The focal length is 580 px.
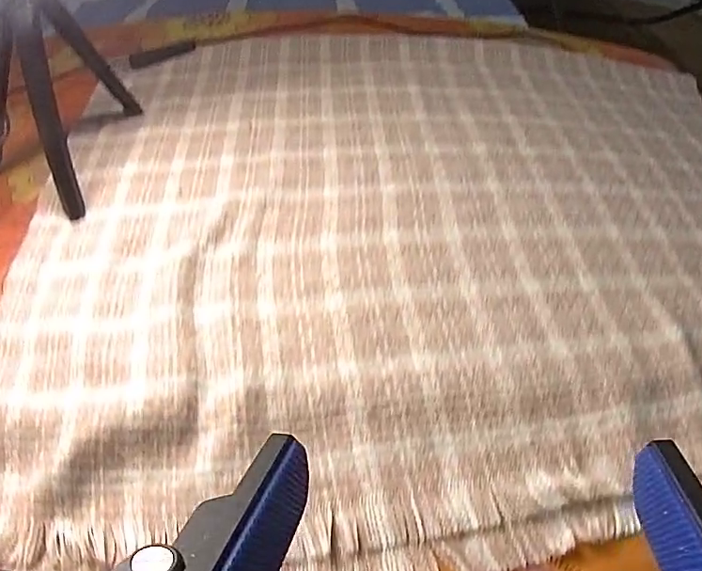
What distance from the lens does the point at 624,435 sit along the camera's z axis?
0.274 m

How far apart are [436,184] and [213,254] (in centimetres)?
16.5

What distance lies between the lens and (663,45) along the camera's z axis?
1.504m

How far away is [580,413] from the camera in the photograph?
286 millimetres

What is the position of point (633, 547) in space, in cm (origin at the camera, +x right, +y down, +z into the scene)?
(13.3, 12.9, 23.8)

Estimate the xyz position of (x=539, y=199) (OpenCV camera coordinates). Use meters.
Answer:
(0.137, -0.064, 0.405)

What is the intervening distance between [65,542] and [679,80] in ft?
2.399

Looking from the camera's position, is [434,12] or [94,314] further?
[434,12]

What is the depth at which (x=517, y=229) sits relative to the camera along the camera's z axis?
1.250ft

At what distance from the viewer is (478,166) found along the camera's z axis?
0.429m

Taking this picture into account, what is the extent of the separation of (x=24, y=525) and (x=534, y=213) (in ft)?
1.226

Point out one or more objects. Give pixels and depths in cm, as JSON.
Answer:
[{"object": "beige checked blanket", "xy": [425, 288], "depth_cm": 34.2}]

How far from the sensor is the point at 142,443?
0.269m

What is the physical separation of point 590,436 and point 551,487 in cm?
4.0

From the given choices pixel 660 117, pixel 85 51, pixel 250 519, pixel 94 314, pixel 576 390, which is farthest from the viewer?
pixel 660 117

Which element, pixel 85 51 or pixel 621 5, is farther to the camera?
pixel 621 5

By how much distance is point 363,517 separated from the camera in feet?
0.824

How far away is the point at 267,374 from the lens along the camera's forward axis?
0.976ft
